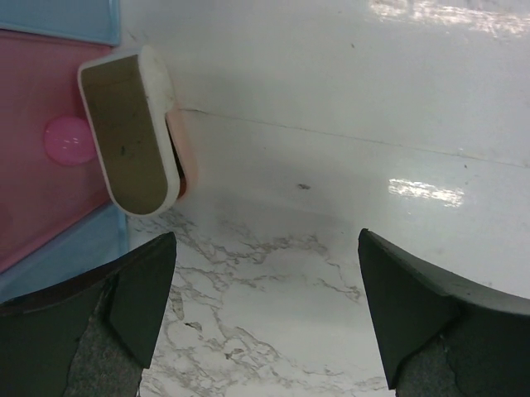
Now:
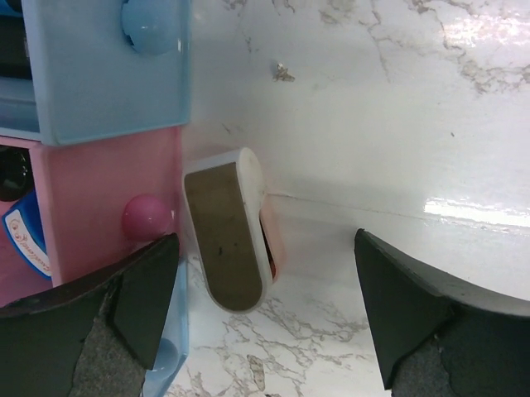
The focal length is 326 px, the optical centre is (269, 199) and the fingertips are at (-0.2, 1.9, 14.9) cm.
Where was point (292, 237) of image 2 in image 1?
[206, 156]
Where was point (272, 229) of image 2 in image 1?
[181, 140]
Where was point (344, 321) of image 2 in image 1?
[257, 242]
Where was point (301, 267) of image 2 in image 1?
[214, 187]
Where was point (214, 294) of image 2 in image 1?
[117, 196]
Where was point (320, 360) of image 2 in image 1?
[236, 283]
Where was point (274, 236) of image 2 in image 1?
[185, 149]
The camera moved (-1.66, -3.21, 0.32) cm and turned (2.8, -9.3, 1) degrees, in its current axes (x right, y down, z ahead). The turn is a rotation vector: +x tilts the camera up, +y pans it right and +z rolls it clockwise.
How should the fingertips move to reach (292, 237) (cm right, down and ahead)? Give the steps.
Same point in image 1: (206, 156)
Lens distortion: small
Corrected for the turn = (206, 156) rotated by (-2.8, 9.3, -1) degrees = (259, 173)
Shift in y = 173 - 237 = -64 px
Pixels from centre = 173 - 199 = -26 px
Depth = (focal length * move down - pixels from centre * move ahead) / shift = (326 * (-3.21) - (-26) * 0.32) / (-64) = (-1046.46 - (-8.32)) / (-64) = -1038.14 / (-64) = 16.2 cm
Right of the camera = (x - centre x) * depth / focal length = (292 - 269) * 16.2 / 326 = 1.1 cm
Down from the camera = (y - centre y) * depth / focal length = (237 - 199) * 16.2 / 326 = 1.9 cm
Offset = (right, down, depth) - fingertips = (1.1, 1.9, 16.2) - (-0.2, 1.9, 14.9) = (1.3, 0.0, 1.3) cm
Between the fingers? maybe
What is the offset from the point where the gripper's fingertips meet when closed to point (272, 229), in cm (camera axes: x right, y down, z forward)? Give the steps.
Same point in image 1: (181, 140)
Lens distortion: small
Corrected for the turn = (181, 140) rotated by (-2.8, 9.3, -1) degrees = (235, 159)
Shift in y = 159 - 229 = -70 px
Pixels from centre = 159 - 199 = -40 px
Depth = (focal length * move down - pixels from centre * move ahead) / shift = (326 * (-3.21) - (-40) * 0.32) / (-70) = (-1046.46 - (-12.8)) / (-70) = -1033.66 / (-70) = 14.8 cm
Right of the camera = (x - centre x) * depth / focal length = (272 - 269) * 14.8 / 326 = 0.1 cm
Down from the camera = (y - centre y) * depth / focal length = (229 - 199) * 14.8 / 326 = 1.4 cm
Offset = (right, down, depth) - fingertips = (0.1, 1.4, 14.8) - (-0.2, 1.9, 14.9) = (0.3, -0.5, -0.1) cm
Between the fingers? yes
